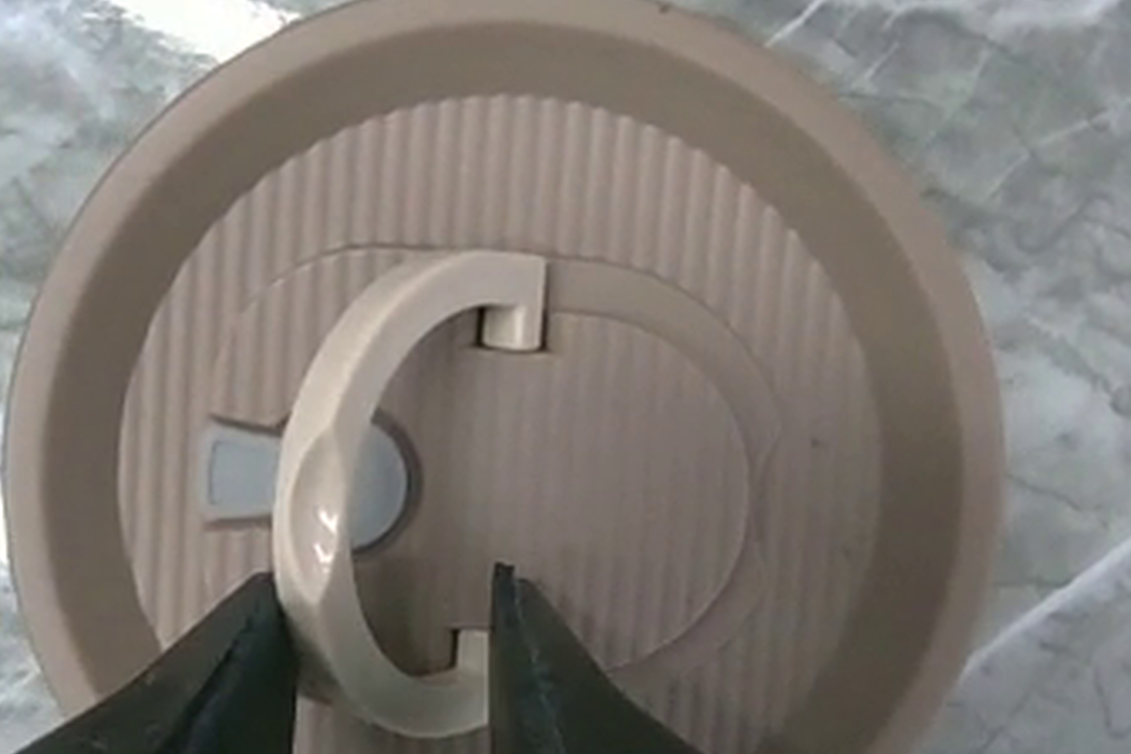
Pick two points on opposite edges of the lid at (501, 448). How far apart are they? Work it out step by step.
True span ~ 11.1 cm
Edge pixels: (30, 642), (958, 261)
Span in pixels = sqrt((958 - 30)**2 + (642 - 261)**2) = 1003 px
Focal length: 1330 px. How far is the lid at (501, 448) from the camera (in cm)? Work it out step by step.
Depth = focal length * true span / span in pixels = 1330 * 11.1 / 1003 = 14.7 cm
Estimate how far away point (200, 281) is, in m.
0.151
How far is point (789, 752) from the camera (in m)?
0.156
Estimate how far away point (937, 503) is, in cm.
14.7
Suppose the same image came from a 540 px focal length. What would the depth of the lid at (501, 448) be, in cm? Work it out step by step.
Depth = focal length * true span / span in pixels = 540 * 11.1 / 1003 = 6.0 cm
